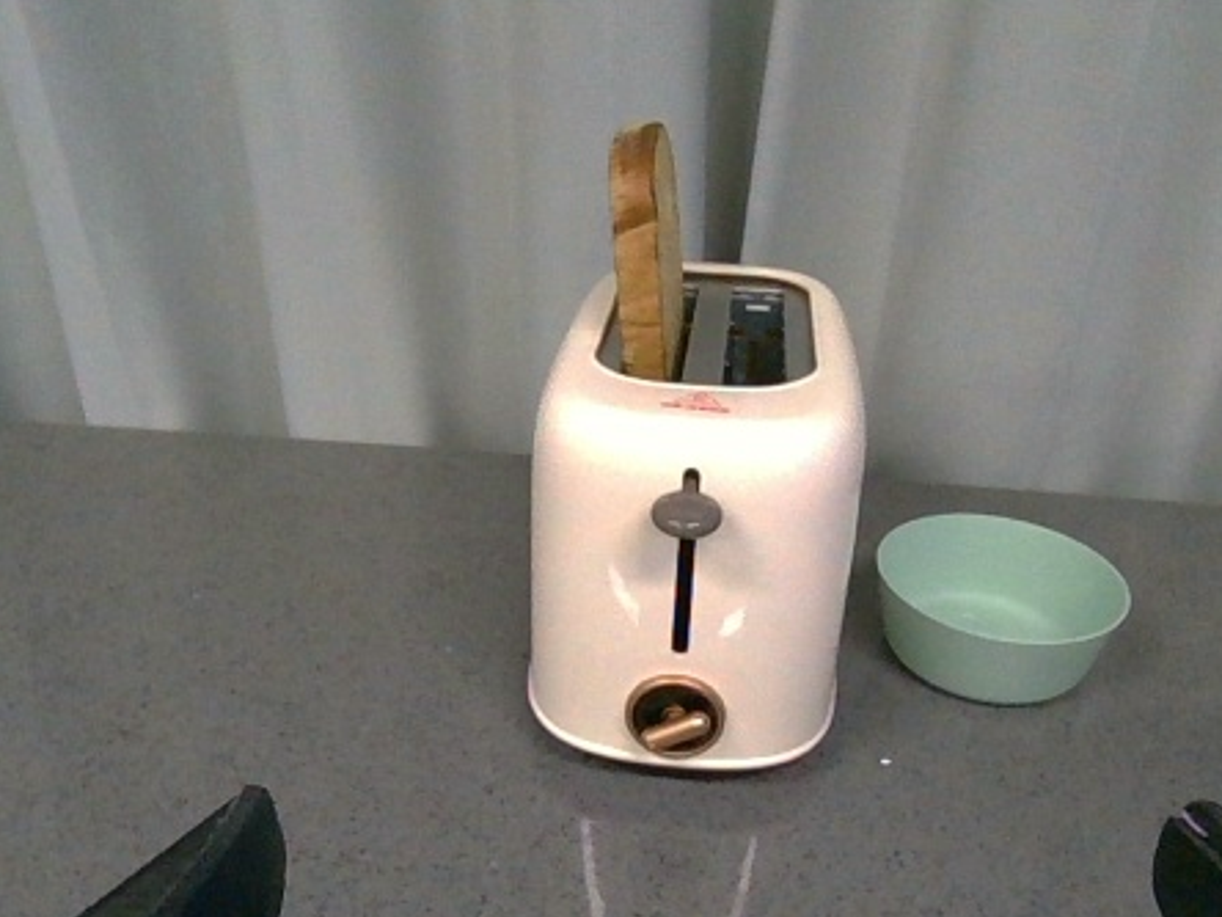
Cutting the print down the middle and keeping only the right piece, would you still have most of the mint-green bowl near (1003, 612)?
(A) yes
(B) no
Answer: (A)
Swinging the camera to the right, is the mint-green bowl near (1003, 612) lost from view later or earlier than the middle of the current shot?
(A) later
(B) earlier
Answer: (A)
